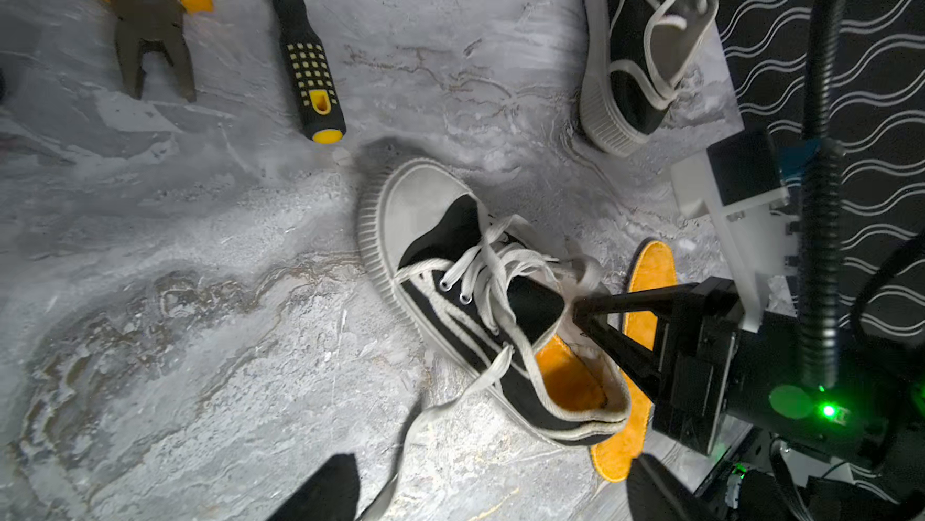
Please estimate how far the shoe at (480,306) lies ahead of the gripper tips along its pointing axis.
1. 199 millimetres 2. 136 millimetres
2.
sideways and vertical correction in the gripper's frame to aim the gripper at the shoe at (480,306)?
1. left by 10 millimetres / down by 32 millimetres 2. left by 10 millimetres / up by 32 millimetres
1.
